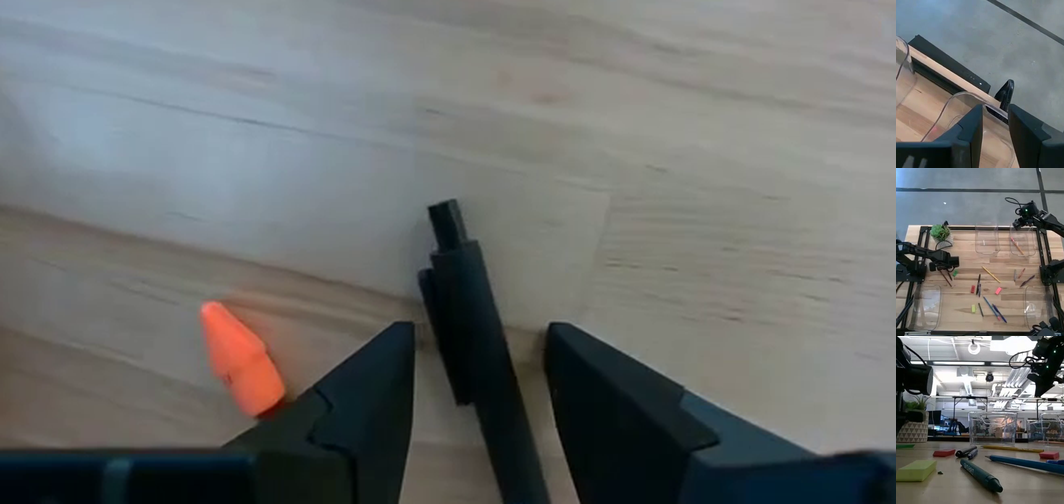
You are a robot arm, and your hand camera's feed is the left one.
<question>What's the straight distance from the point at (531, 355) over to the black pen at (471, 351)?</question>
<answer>About 1.3 centimeters apart.</answer>
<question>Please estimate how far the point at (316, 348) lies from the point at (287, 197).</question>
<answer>Estimated: 3.2 centimeters.</answer>
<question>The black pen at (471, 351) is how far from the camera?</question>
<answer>About 10.5 centimeters.</answer>
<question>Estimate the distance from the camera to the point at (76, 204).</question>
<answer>It's about 11.0 centimeters away.</answer>
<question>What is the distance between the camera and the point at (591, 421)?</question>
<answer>Approximately 8.3 centimeters.</answer>
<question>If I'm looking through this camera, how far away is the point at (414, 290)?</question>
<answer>10.8 centimeters from the camera.</answer>
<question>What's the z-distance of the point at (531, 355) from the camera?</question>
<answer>Approximately 10.9 centimeters.</answer>
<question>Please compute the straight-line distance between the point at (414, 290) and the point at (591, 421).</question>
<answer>4.3 centimeters or so.</answer>
